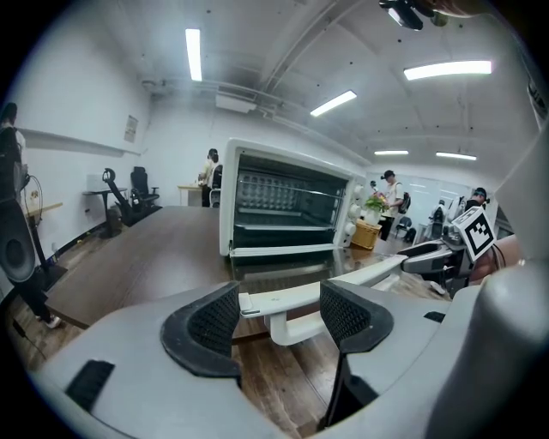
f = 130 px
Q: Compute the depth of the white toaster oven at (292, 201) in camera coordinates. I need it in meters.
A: About 0.58m.
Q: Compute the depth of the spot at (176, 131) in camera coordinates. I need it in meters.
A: About 2.41m.
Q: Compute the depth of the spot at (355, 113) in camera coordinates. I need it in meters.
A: About 2.77m.
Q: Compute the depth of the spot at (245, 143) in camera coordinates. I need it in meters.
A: About 0.22m.
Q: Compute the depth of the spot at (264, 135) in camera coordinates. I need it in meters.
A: About 3.31m.
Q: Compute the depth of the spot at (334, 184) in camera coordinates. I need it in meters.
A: About 0.40m.
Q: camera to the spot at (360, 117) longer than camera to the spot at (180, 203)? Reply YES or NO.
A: YES.
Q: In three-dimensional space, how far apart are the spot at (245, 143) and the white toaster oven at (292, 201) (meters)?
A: About 0.38m.
